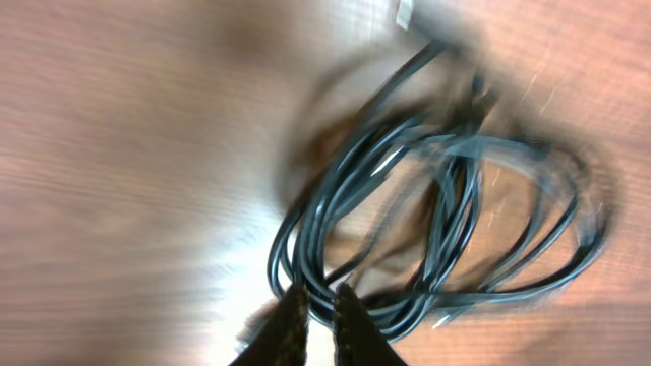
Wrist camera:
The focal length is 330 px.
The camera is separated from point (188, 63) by 128 millimetres.
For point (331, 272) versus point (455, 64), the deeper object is point (331, 272).
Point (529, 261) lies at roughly 195 millimetres from the camera.
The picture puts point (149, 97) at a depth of 131 millimetres.
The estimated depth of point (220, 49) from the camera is 127 millimetres.
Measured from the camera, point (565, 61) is 145 millimetres away.
